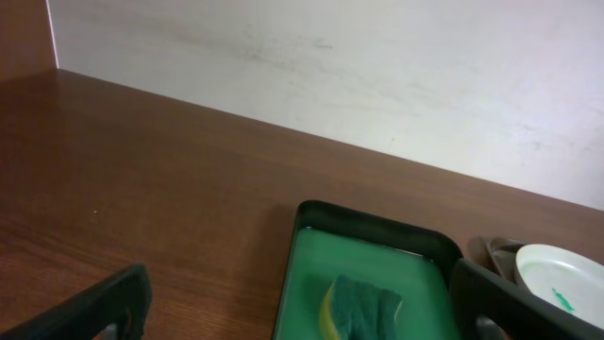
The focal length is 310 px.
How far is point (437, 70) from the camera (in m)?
0.556
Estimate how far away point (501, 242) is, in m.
0.442
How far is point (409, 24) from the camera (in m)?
0.527
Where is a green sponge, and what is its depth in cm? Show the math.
Location: (360, 307)
Endpoints: (322, 305), (395, 317)
Apparent span = √((395 − 322)² + (317 − 305)²) = 74 px
Actual span ≈ 6.3 cm
Depth = focal length × actual span ÷ apparent span = 310 × 6.3 ÷ 74 = 26.4 cm
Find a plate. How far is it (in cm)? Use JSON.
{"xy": [557, 274], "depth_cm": 41.1}
